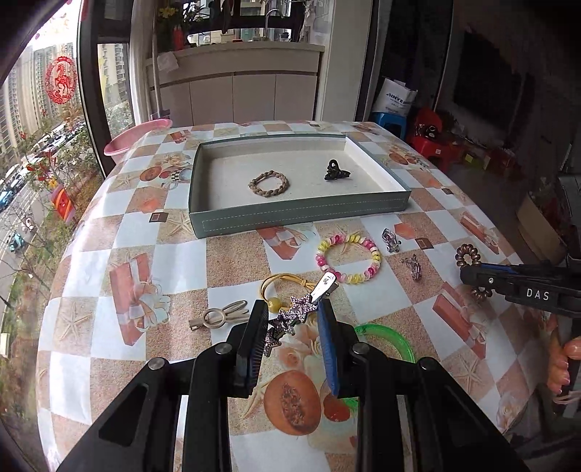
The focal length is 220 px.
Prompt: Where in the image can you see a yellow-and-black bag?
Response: no yellow-and-black bag visible

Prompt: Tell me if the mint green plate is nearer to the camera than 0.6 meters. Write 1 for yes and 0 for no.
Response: not found

Prompt: Locate the pink basin and estimate the distance from the camera (meters).
Response: x=136, y=136, 0.91 meters

Prompt: Hey, which is nearer the camera, point x=479, y=199 or the green-grey tray at pixel x=301, y=214?
Response: green-grey tray at pixel x=301, y=214

